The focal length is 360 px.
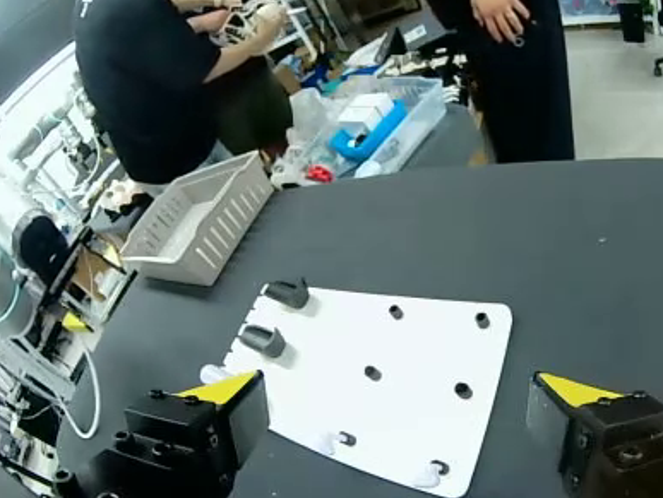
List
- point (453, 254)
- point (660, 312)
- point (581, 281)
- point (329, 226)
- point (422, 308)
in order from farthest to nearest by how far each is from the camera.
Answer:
point (329, 226) > point (453, 254) > point (422, 308) > point (581, 281) > point (660, 312)

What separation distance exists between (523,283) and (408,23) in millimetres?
1316

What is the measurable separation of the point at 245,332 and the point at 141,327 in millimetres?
362

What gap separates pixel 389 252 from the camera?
0.390 m

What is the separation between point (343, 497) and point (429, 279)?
21.5 centimetres

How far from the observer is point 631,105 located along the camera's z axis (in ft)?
4.178

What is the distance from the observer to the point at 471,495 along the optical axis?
19.2cm

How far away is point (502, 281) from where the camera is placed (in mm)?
290

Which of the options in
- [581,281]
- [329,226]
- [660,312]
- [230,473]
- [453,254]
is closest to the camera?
[230,473]

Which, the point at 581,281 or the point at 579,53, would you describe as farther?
the point at 579,53

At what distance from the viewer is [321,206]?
1.733 feet

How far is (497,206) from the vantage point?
0.349 metres

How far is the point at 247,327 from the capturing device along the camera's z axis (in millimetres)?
377

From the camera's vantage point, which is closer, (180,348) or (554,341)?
(554,341)

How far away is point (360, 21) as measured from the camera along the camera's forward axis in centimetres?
353.7

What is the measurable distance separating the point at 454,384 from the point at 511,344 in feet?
0.180

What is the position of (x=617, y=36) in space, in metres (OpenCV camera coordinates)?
(2.048, -1.637, 1.712)

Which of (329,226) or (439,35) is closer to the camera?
(329,226)

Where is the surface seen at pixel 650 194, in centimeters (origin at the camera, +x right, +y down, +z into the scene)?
(30.5, -5.5, 24.7)

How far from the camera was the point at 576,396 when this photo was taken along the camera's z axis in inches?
2.74

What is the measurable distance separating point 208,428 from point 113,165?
3978 millimetres

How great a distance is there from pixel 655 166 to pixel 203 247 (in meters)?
0.606

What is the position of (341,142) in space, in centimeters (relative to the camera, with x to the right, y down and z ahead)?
(1.9, -24.9, 82.6)
